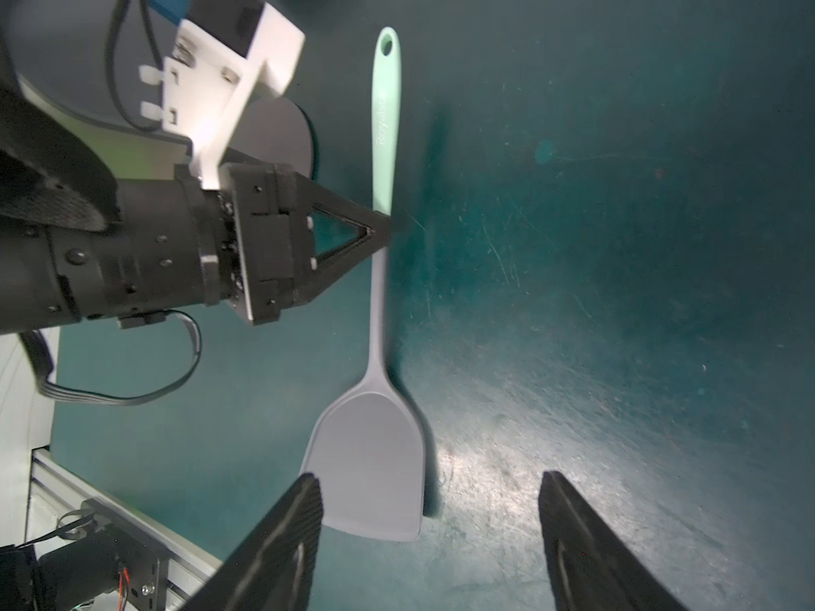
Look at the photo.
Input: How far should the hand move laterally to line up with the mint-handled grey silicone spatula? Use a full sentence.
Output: The side-to-side move that centers the gripper on the mint-handled grey silicone spatula is 49 mm to the left.
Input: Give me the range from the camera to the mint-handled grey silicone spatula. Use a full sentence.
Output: Relative to the camera, the mint-handled grey silicone spatula sits at a depth of 266 mm.
